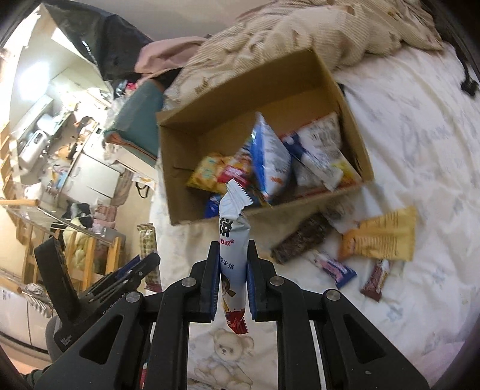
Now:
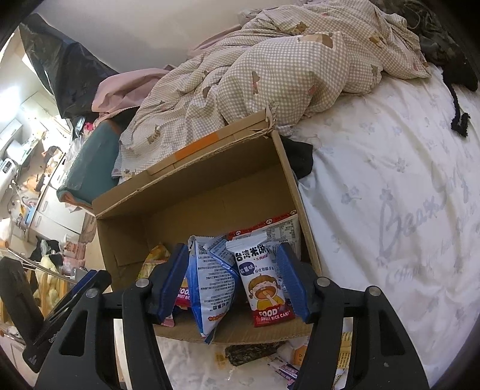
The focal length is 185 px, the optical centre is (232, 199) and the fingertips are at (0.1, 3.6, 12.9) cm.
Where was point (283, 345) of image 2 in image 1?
[329, 234]
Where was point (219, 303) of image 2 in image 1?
[280, 168]
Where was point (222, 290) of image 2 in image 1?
[282, 158]
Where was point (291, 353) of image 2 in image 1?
[338, 242]
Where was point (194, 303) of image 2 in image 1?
[257, 164]
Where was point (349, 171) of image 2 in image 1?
[374, 101]
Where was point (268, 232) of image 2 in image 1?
[314, 126]
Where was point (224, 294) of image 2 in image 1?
[284, 163]
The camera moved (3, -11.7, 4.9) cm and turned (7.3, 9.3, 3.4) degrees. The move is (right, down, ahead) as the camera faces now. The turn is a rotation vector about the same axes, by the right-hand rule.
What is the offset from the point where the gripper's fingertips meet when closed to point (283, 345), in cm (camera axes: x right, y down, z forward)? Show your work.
Match in image 1: (329, 234)
Lens distortion: too large to triangulate
Depth ~ 16.8 cm
Right of the camera ~ 6.2 cm
Down from the camera ~ 17.8 cm
From the fingertips = (right, down, depth) - fingertips = (6.2, 17.8, 16.8) - (0.1, 3.6, 12.9) = (6.1, 14.2, 3.9) cm
Would closing now pinch that exact spot? no
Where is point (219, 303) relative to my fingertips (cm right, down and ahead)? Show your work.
Match in image 1: (280, 168)
Lens distortion: too large to triangulate
Depth ~ 16.6 cm
Right of the camera ~ -1.3 cm
Down from the camera ~ 10.5 cm
From the fingertips = (right, down, depth) - fingertips = (-1.3, 10.5, 16.6) - (0.1, 3.6, 12.9) = (-1.4, 6.9, 3.7) cm
Would closing now pinch that exact spot? no
